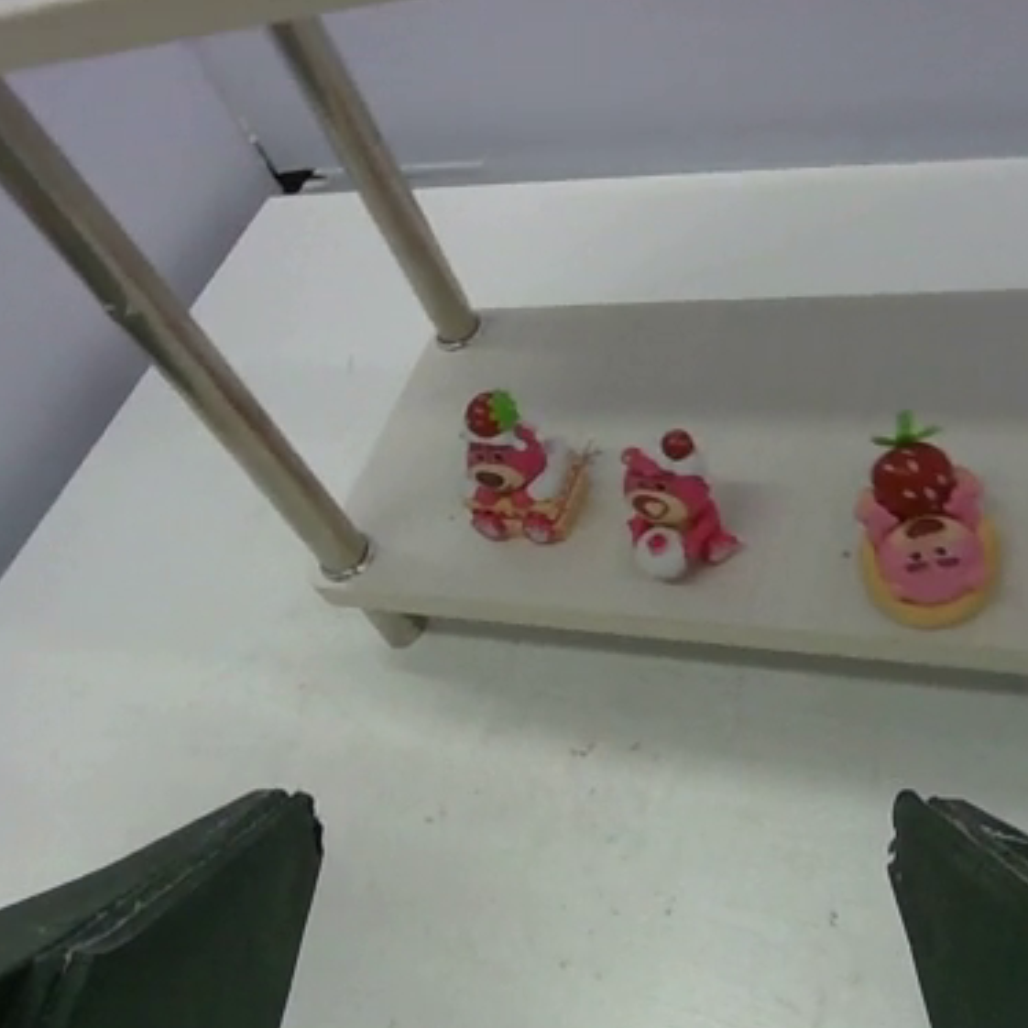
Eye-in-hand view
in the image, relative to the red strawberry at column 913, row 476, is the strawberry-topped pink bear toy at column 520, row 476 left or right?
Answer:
Left
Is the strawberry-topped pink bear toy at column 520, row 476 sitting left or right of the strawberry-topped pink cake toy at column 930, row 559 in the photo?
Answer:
Left
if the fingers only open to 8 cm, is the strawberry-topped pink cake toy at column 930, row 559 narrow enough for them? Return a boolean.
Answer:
True
